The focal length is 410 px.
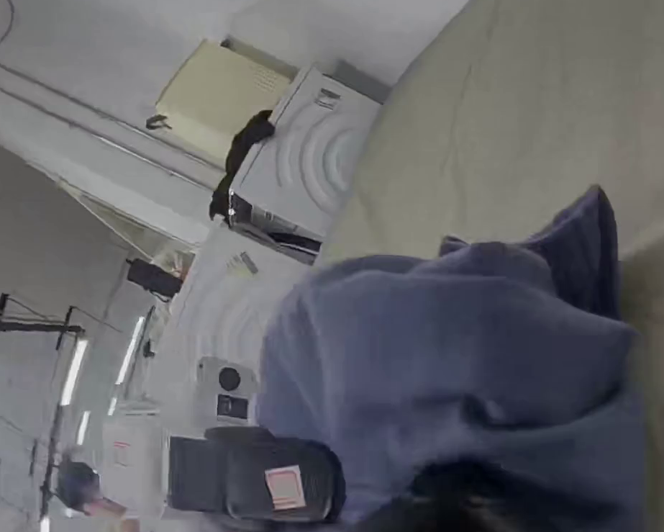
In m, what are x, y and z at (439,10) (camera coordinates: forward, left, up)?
(1.054, -0.269, 0.772)

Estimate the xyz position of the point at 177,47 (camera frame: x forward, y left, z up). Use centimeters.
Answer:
(176.6, 81.0, 102.7)

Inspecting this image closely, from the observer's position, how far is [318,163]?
1331 millimetres

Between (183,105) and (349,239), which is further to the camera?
(183,105)

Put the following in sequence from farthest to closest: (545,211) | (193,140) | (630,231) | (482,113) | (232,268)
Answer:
1. (193,140)
2. (232,268)
3. (482,113)
4. (545,211)
5. (630,231)

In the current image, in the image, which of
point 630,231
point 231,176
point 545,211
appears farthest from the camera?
point 231,176

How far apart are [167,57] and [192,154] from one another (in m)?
0.53

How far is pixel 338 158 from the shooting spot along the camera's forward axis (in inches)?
53.14

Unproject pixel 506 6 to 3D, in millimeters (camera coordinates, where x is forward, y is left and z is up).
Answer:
(392, -182, 314)

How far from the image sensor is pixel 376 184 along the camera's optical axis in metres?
0.62

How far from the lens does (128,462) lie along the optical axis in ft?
0.71

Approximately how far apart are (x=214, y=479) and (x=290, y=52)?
1.69m

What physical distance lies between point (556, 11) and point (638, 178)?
0.712 ft

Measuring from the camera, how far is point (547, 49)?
219 mm

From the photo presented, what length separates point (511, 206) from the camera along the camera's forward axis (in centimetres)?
18.3

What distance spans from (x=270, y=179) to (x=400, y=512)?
127.2cm

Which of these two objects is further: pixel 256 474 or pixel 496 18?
pixel 496 18

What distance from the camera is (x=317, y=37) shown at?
1417 millimetres

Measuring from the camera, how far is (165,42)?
1761 millimetres

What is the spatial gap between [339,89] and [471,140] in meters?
1.25

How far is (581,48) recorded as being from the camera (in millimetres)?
175

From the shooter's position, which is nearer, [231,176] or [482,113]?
[482,113]

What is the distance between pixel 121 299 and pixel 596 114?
5.97 m
